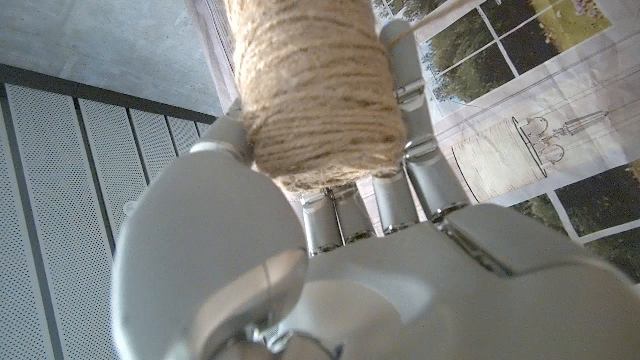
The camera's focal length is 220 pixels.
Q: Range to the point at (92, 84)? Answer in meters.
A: The camera is 1.075 m from the point at (92, 84).
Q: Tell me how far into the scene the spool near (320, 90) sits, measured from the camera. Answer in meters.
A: 0.075 m, roughly.
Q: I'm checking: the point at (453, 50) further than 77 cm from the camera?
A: no
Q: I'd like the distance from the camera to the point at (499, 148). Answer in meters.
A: Approximately 0.412 m.
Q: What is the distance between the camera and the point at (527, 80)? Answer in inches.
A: I'd estimate 15.6 in.
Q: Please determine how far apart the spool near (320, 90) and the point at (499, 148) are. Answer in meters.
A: approx 0.480 m
